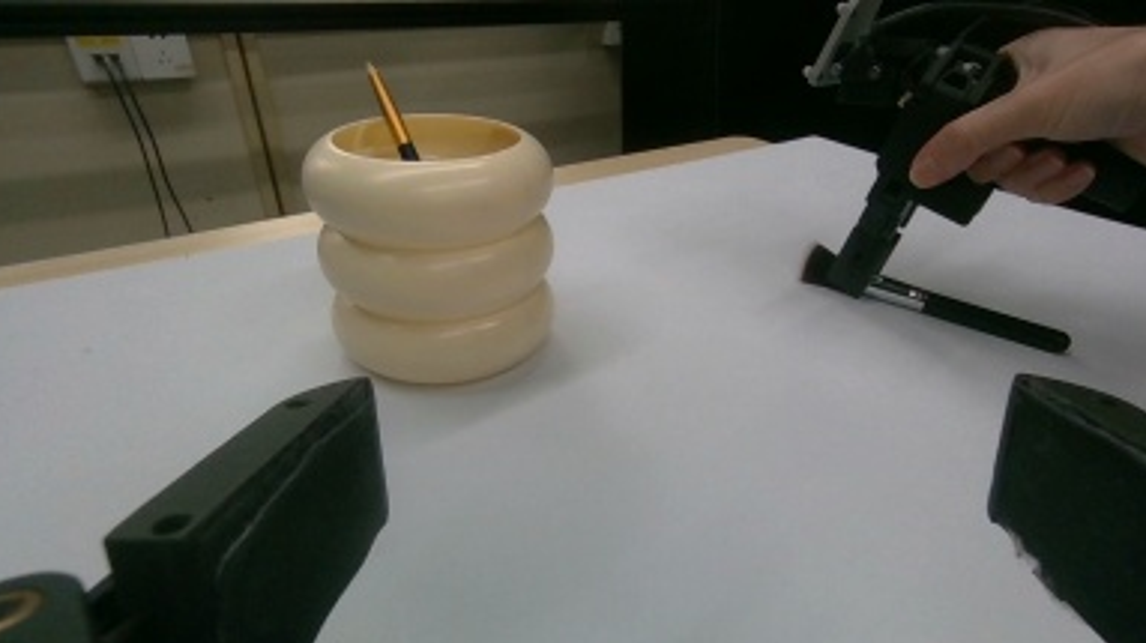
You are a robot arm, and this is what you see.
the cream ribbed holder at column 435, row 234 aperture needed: 10 cm
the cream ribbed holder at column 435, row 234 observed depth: 25 cm
